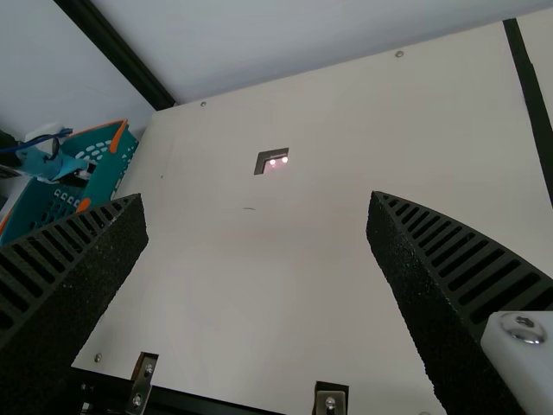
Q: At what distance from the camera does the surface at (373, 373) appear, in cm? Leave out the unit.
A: 37.0
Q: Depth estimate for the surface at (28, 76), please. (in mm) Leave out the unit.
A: 913
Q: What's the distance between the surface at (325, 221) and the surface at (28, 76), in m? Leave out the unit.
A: 0.934
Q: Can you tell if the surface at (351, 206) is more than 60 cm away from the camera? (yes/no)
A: no
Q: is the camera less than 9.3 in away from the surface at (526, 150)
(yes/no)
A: no
